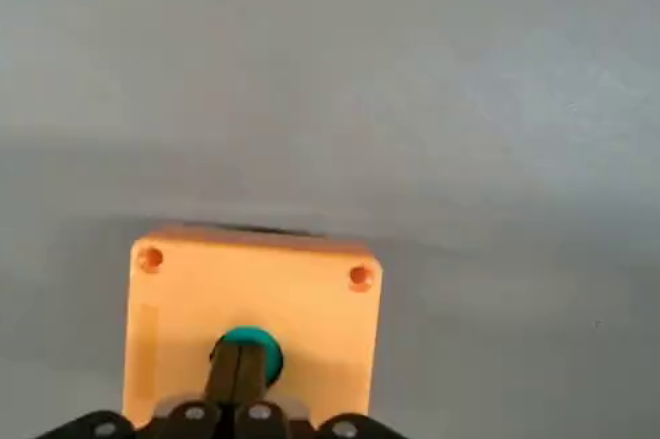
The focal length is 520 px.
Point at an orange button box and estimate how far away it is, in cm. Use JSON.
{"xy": [175, 303], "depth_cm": 16.6}
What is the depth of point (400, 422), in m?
0.241
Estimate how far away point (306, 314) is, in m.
0.165
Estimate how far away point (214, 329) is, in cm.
16.6
